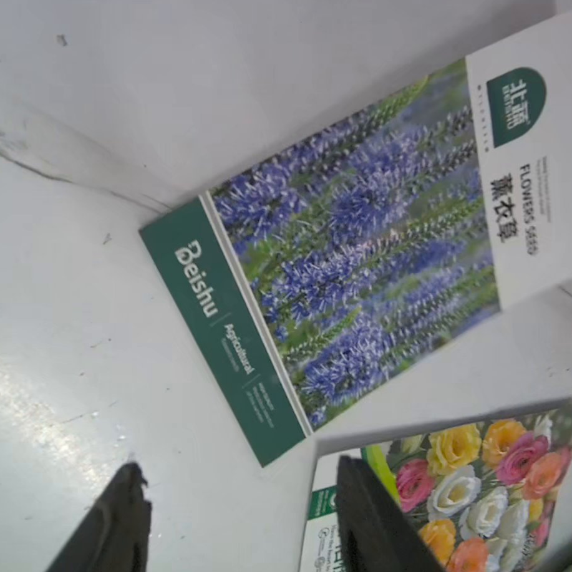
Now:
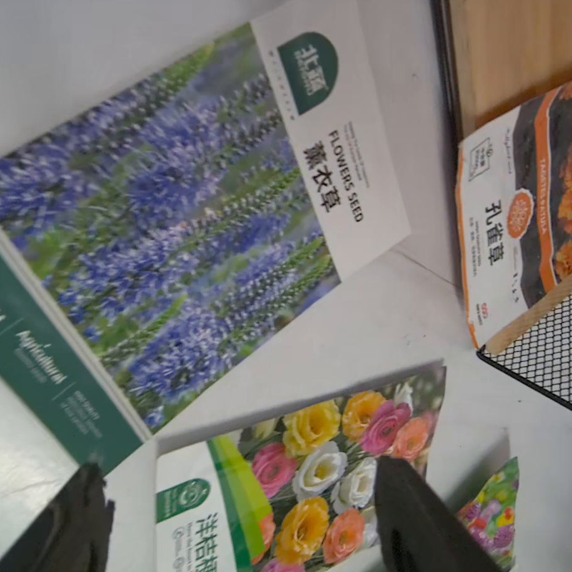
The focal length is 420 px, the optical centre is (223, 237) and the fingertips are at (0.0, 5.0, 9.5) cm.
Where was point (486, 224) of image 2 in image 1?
out of view
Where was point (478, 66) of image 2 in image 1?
out of view
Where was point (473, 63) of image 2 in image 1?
out of view
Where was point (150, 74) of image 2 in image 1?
[366, 105]
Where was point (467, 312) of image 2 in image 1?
out of view
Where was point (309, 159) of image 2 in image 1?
[494, 191]
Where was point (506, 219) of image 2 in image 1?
out of view
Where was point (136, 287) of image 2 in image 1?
[321, 296]
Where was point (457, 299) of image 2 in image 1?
out of view
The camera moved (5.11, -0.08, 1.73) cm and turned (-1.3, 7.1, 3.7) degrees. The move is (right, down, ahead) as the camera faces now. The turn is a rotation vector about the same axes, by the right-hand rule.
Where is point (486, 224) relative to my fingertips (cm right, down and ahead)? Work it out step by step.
Match in image 1: out of view, so can't triangulate
Depth by eye ≈ 20.9 cm
Right of the camera = (x - centre x) · depth / focal length = (486 - 223) · 20.9 / 420 = 13.1 cm
Down from the camera = (y - centre y) · depth / focal length = (224 - 237) · 20.9 / 420 = -0.6 cm
From the fingertips = (right, down, depth) - fingertips = (13.1, -0.6, 20.9) - (0.0, 5.0, 9.5) = (13.1, -5.6, 11.4) cm
If I closed now, would that point be between the fingertips? no
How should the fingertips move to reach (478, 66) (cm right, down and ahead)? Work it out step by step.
Match in image 1: out of view, so can't triangulate
Depth by eye ≈ 18.4 cm
Right of the camera ≈ 11.1 cm
Down from the camera ≈ -7.0 cm
From the fingertips = (right, down, depth) - fingertips = (11.1, -7.0, 18.4) - (0.0, 5.0, 9.5) = (11.1, -12.0, 8.9) cm
If I closed now, would that point be between the fingertips? no
